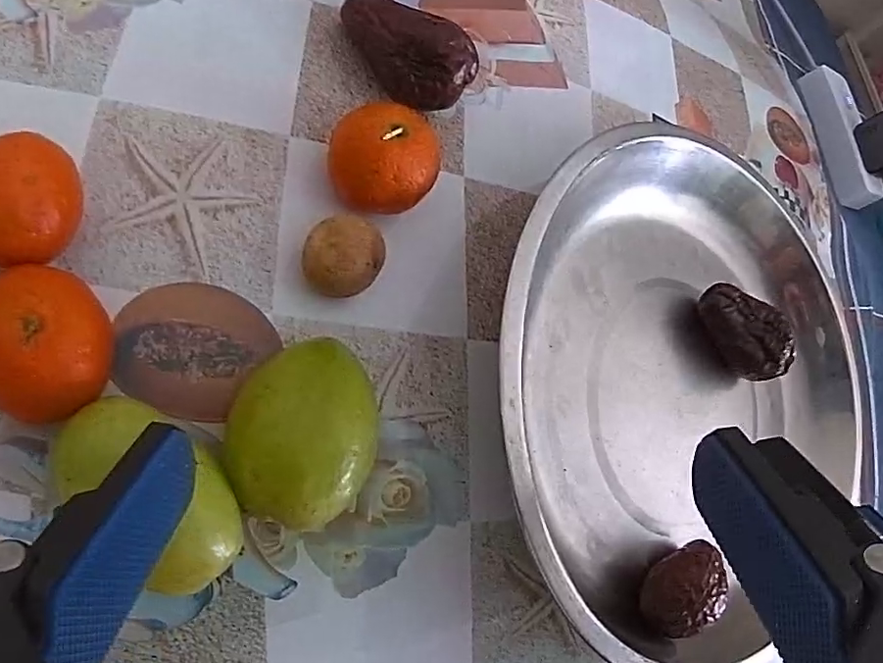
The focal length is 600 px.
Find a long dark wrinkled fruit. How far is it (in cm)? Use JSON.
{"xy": [752, 337], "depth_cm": 23.9}
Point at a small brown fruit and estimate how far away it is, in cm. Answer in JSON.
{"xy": [343, 248], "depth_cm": 16.8}
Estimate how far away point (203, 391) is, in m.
0.16
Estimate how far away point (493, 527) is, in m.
0.18
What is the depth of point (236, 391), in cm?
16.1
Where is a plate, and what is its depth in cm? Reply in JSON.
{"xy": [611, 377], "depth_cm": 22.3}
